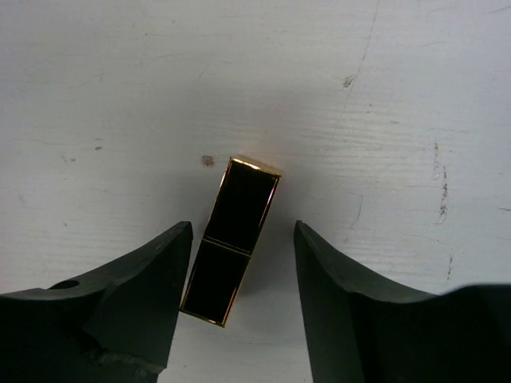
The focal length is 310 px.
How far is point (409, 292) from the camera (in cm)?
7.1
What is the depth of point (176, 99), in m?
0.145
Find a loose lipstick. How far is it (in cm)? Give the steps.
Location: (231, 240)
Opposite edges: (199, 318), (257, 163)
Apparent size = √((257 - 199)² + (318 - 163)²) = 165 px
Actual size ≈ 7.5 cm
Distance from the camera = focal length × actual size / apparent size = 310 × 7.5 / 165 = 14.1 cm
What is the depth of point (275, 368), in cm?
16.5
